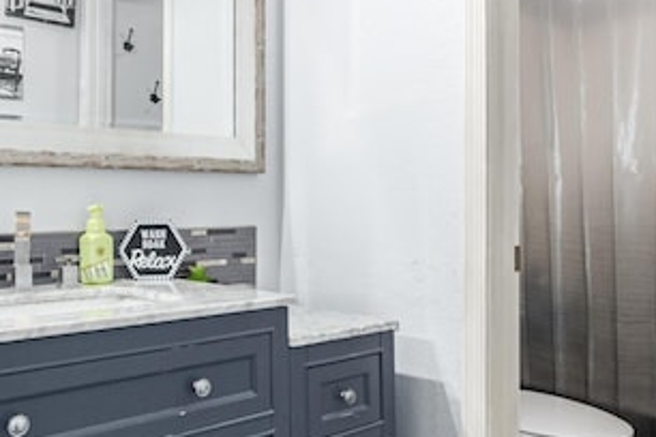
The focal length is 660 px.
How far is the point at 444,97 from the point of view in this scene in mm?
1528

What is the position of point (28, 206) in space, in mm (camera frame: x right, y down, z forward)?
(-691, -27, 1459)

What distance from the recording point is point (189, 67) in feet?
5.79

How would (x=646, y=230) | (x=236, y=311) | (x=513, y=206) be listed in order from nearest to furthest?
(x=236, y=311) < (x=513, y=206) < (x=646, y=230)

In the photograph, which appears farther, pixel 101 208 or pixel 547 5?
pixel 547 5

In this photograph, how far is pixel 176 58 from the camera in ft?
5.70

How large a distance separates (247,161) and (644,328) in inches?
58.3

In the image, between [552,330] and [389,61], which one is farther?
[552,330]

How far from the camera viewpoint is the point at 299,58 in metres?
1.91

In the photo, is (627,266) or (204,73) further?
(627,266)

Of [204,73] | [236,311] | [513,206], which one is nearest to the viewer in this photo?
[236,311]

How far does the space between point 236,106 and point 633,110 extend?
139cm

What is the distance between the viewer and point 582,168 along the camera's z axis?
2497 mm

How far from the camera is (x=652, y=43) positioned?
7.58ft

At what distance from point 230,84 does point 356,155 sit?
1.39ft

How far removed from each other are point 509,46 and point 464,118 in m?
0.18

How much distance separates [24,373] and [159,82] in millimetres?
968

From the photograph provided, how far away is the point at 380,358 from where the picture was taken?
5.01 ft

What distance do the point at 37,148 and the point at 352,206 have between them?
804mm

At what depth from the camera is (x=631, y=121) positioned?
237cm

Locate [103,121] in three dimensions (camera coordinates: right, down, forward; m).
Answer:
(-0.56, -0.24, 1.58)

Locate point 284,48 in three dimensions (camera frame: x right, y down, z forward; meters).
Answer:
(-0.14, -0.51, 1.96)

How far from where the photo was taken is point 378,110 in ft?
5.50
